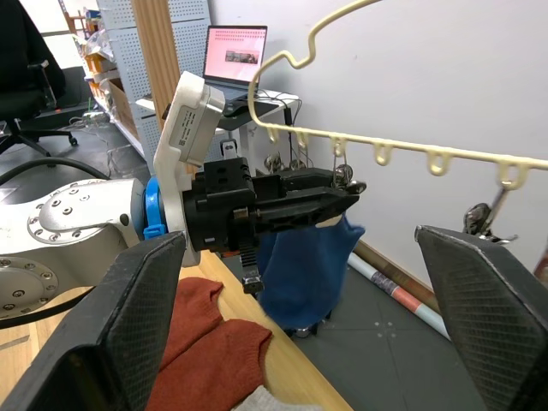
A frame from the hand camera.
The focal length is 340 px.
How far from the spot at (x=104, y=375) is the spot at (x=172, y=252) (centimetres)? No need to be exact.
Just about 4 centimetres.
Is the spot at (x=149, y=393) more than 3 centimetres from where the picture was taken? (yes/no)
yes
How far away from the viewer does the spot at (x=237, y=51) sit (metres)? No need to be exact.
1.25 metres.
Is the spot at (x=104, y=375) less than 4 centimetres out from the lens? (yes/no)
no
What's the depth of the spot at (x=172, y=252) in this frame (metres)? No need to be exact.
Depth: 0.09 metres.
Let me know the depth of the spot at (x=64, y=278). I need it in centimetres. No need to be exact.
The depth is 20 centimetres.
